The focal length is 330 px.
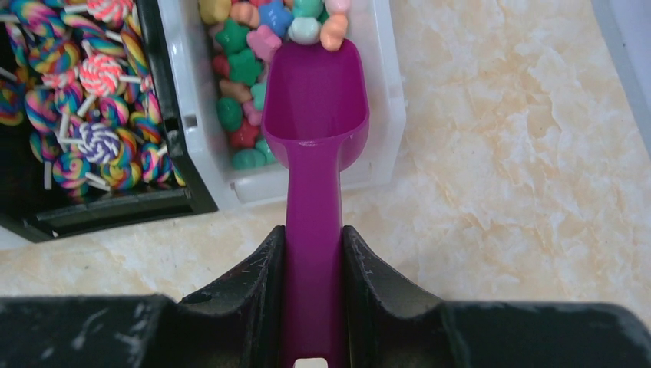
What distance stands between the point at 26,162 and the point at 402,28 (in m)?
0.274

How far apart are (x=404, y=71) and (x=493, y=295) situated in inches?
8.13

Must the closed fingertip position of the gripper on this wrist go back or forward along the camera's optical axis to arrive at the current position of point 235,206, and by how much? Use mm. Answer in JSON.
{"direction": "forward", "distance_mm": 80}

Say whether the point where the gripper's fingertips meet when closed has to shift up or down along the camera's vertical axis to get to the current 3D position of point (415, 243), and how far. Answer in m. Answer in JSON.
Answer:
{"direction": "down", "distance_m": 0.027}

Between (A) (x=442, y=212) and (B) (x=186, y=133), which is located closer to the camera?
(B) (x=186, y=133)

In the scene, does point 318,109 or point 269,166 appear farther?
point 269,166

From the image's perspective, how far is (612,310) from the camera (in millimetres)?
34

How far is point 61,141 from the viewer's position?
0.207 m

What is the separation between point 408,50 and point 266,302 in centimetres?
24.1

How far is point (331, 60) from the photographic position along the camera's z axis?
0.215 metres

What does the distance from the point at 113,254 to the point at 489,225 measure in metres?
0.304

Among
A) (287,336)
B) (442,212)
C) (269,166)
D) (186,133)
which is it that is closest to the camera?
(287,336)

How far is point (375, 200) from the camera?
10.60 inches

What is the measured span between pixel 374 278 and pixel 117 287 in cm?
24.5

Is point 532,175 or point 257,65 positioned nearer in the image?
point 257,65

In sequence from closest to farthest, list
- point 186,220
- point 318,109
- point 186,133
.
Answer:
1. point 186,133
2. point 318,109
3. point 186,220

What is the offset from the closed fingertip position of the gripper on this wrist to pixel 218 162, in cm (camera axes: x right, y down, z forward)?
(-5.8, -3.4, 4.3)

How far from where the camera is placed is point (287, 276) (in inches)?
4.59

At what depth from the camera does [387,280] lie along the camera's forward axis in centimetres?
8.7

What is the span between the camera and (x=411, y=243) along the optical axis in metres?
0.276

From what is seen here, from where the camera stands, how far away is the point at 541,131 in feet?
0.918

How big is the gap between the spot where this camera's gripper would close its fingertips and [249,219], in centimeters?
12.4

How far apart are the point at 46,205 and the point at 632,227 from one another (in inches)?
18.28

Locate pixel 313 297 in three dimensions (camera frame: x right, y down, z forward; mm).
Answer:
(-4, 38, 112)

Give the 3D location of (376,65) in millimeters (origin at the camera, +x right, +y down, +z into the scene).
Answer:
(32, -77, 210)

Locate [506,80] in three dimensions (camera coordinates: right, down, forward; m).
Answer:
(0.149, -0.087, 0.273)

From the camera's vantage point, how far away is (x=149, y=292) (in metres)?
0.256
